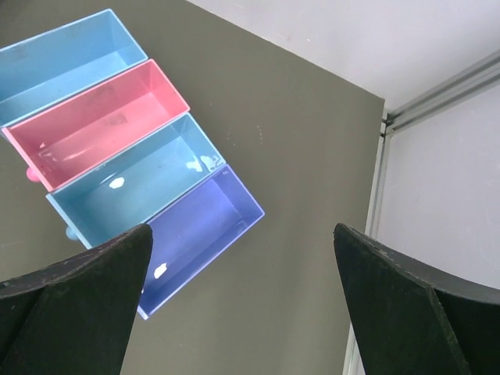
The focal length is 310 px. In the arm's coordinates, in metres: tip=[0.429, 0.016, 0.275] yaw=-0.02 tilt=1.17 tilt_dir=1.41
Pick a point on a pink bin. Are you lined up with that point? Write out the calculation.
Pink bin: pixel (65, 141)
Going straight down, the gripper lands at: (177, 257)
Offset right in the image ≈ -0.143 m
Offset up in the image ≈ 0.132 m
Image right, in the arm's axes = (cos(yaw), sin(yaw)) = (cos(-0.02), sin(-0.02)) = (1.000, -0.020)
Image up, in the arm's axes = (-sin(yaw), cos(yaw)) = (0.020, 1.000)
Move = offset right * image right + offset up * image up = -0.143 * (1.000, -0.020) + 0.132 * (0.020, 1.000) = (-0.140, 0.135) m
Target = tip + move = (0.429, 0.016) + (-0.140, 0.135) = (0.289, 0.151) m
Distance to move = sqrt((-0.140)^2 + 0.135^2) = 0.194 m
Lined up (within 0.02 m)? 0.194 >= 0.02, so no
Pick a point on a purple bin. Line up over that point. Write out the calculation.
Purple bin: pixel (200, 226)
Going straight down, the gripper lands at: (177, 257)
Offset right in the image ≈ 0.026 m
Offset up in the image ≈ 0.041 m
Image right, in the arm's axes = (cos(yaw), sin(yaw)) = (cos(-0.02), sin(-0.02)) = (1.000, -0.020)
Image up, in the arm's axes = (-sin(yaw), cos(yaw)) = (0.020, 1.000)
Move = offset right * image right + offset up * image up = 0.026 * (1.000, -0.020) + 0.041 * (0.020, 1.000) = (0.027, 0.040) m
Target = tip + move = (0.429, 0.016) + (0.027, 0.040) = (0.456, 0.056) m
Distance to move = sqrt(0.027^2 + 0.040^2) = 0.048 m
Lined up before the move (within 0.02 m)? 0.048 >= 0.02, so no
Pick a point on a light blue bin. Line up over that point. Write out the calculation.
Light blue bin: pixel (122, 193)
Going straight down, the gripper lands at: (177, 257)
Offset right in the image ≈ -0.072 m
Offset up in the image ≈ 0.075 m
Image right, in the arm's axes = (cos(yaw), sin(yaw)) = (cos(-0.02), sin(-0.02)) = (1.000, -0.020)
Image up, in the arm's axes = (-sin(yaw), cos(yaw)) = (0.020, 1.000)
Move = offset right * image right + offset up * image up = -0.072 * (1.000, -0.020) + 0.075 * (0.020, 1.000) = (-0.070, 0.076) m
Target = tip + move = (0.429, 0.016) + (-0.070, 0.076) = (0.359, 0.092) m
Distance to move = sqrt((-0.070)^2 + 0.076^2) = 0.103 m
Lined up before the move (within 0.02 m)? 0.103 >= 0.02, so no
